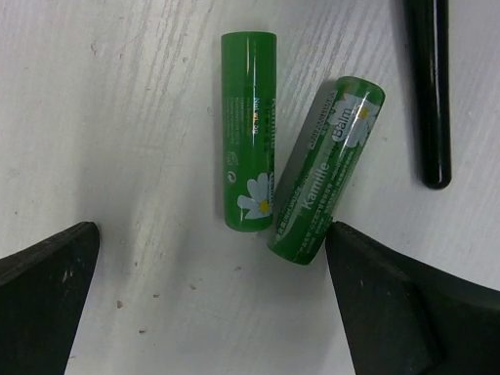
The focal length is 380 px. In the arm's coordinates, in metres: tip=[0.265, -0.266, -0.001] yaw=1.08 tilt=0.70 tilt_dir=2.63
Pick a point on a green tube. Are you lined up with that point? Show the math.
Green tube: at (352, 108)
Where the gripper would land if lowered straight down: (210, 229)
Error right in the picture ≈ 0.049 m
Error up in the picture ≈ 0.047 m
Picture right, in the arm's axes = (cos(yaw), sin(yaw)) = (cos(1.08), sin(1.08)) = (0.471, 0.882)
Picture up, in the arm's axes = (-sin(yaw), cos(yaw)) = (-0.882, 0.471)
Move = error right * picture right + error up * picture up = 0.049 * (0.471, 0.882) + 0.047 * (-0.882, 0.471) = (-0.018, 0.065) m
Target = tip + move = (0.265, -0.266) + (-0.018, 0.065) = (0.247, -0.201) m
Length of the move = sqrt((-0.018)^2 + 0.065^2) = 0.067 m
Lined up (within 0.02 m)? 0.067 >= 0.02, so no
